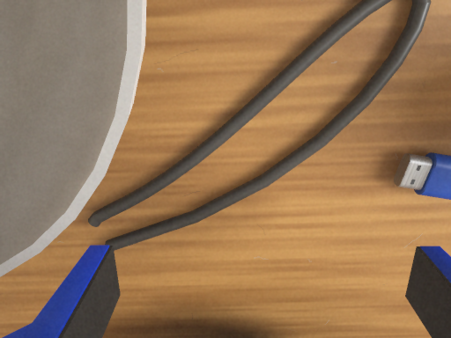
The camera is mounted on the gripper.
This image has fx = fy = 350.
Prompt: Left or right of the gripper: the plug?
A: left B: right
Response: B

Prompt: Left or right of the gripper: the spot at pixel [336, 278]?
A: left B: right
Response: B

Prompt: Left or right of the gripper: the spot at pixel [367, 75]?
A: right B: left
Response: A

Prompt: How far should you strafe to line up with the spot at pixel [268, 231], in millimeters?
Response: 7 mm right.

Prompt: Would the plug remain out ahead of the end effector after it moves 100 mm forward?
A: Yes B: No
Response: B

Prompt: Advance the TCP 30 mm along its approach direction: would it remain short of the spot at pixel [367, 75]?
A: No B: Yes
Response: B

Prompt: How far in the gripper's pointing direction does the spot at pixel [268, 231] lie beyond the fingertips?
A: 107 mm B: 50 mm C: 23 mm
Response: B

